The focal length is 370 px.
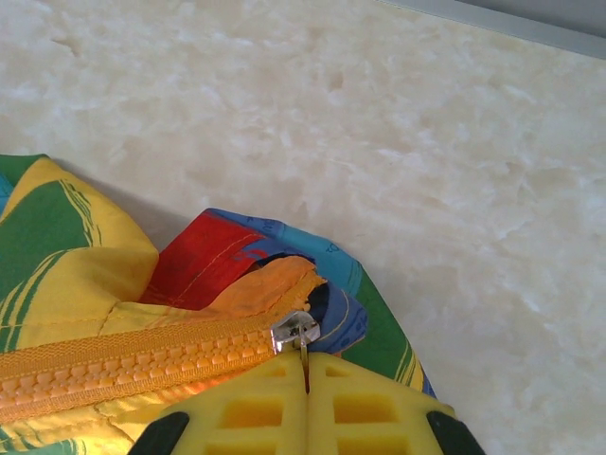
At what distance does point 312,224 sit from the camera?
28.4 cm

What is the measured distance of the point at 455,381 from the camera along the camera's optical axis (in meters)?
0.27

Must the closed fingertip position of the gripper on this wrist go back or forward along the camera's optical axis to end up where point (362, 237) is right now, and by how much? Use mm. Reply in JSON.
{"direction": "forward", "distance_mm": 189}

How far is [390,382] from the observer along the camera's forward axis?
7.4 centimetres

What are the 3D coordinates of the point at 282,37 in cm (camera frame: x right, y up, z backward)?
(-1.7, 16.3, -31.1)

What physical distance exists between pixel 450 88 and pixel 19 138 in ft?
1.15

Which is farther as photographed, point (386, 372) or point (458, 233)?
point (458, 233)

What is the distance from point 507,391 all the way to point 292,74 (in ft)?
0.96

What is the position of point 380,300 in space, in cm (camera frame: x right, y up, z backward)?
(5.1, -4.5, -24.6)

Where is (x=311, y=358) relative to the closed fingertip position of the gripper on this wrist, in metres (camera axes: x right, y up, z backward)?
(0.001, 0.006, 0.009)

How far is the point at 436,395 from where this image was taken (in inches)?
10.36

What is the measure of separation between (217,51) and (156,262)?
0.19m

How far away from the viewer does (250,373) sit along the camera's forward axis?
0.258 ft

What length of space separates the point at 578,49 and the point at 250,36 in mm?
279

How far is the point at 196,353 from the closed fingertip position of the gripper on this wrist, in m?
0.03

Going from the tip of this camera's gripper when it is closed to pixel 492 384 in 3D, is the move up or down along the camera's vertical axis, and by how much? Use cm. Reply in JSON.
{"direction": "down", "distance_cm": 7.4}

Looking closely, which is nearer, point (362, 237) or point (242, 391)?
point (242, 391)

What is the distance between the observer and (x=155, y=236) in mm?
282

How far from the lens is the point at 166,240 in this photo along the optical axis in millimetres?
282

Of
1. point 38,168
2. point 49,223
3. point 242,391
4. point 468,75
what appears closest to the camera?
point 242,391

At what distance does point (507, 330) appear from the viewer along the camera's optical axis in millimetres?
271

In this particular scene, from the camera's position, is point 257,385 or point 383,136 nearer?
point 257,385

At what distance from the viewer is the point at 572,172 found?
0.956 ft

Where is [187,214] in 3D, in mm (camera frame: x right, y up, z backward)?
(-88, 13, -285)

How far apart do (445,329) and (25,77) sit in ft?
1.28

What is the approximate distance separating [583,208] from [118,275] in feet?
1.09

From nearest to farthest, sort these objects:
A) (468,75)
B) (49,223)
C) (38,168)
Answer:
(49,223) < (38,168) < (468,75)
